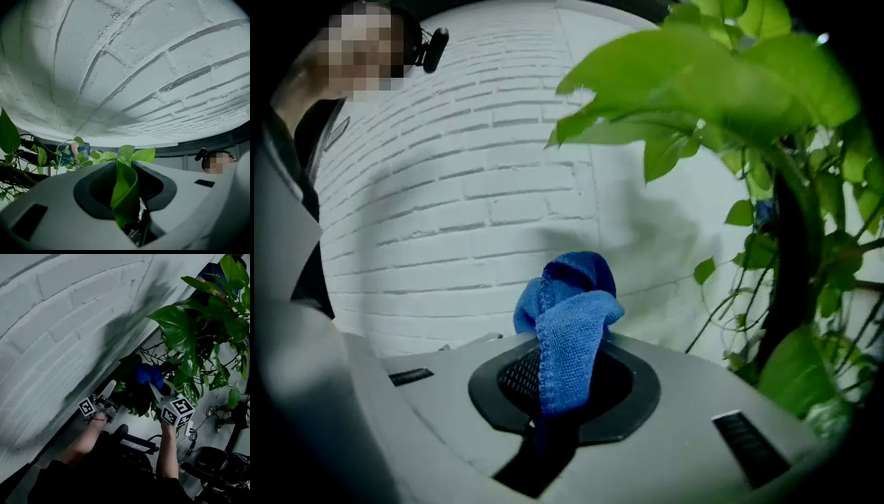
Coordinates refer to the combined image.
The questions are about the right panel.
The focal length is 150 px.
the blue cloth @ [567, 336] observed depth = 73mm
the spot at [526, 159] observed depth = 313mm
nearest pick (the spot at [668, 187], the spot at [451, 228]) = the spot at [451, 228]
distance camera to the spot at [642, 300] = 391mm
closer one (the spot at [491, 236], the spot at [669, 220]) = the spot at [491, 236]
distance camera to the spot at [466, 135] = 281mm
